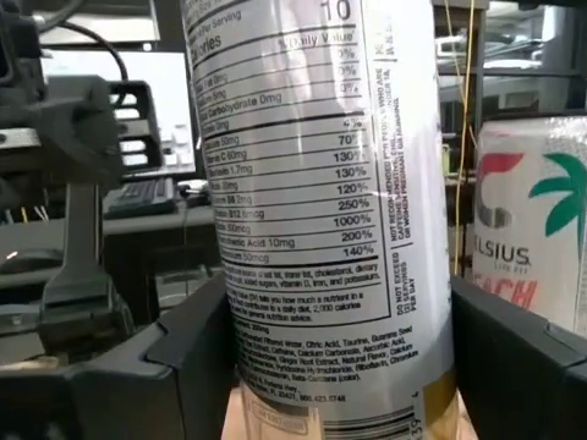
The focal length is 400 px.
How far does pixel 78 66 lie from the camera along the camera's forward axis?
9.165 feet

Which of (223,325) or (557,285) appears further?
(557,285)

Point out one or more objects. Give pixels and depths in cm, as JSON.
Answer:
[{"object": "tall white can", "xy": [322, 209], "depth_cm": 6.9}]

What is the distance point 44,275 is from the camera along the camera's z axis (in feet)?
2.752

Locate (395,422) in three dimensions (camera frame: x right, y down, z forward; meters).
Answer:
(0.020, 0.039, 0.075)

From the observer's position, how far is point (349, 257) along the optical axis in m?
0.070

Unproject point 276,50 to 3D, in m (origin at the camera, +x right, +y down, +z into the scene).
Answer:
(-0.003, -0.029, 0.067)

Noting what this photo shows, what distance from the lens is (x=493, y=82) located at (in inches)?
159.92

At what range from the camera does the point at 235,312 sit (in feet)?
0.272

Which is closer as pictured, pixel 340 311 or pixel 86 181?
pixel 340 311

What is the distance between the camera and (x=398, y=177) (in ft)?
0.229

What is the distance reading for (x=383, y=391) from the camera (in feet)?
0.240

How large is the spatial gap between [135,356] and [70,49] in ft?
10.894

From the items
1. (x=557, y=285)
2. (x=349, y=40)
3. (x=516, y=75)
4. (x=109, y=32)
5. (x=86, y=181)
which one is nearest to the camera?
(x=349, y=40)

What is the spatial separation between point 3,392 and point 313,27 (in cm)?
6.3

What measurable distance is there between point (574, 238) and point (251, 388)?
146mm

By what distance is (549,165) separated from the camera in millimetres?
147
